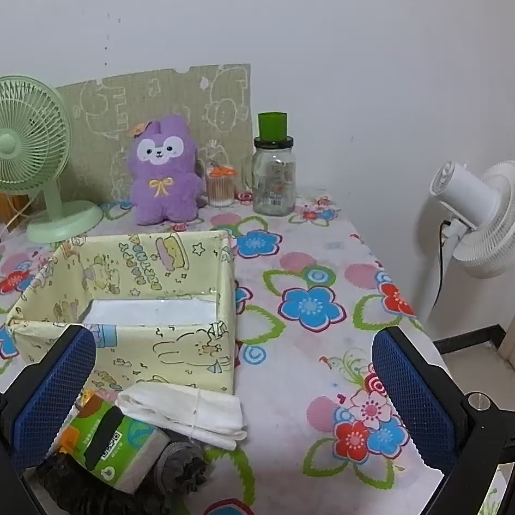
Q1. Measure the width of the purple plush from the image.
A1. Approximately 12.4 cm.

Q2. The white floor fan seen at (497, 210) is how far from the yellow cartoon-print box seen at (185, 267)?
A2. Around 65.1 cm.

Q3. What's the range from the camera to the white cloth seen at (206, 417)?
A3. 20.1 cm or so.

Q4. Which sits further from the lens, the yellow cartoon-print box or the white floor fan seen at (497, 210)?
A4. The white floor fan is more distant.

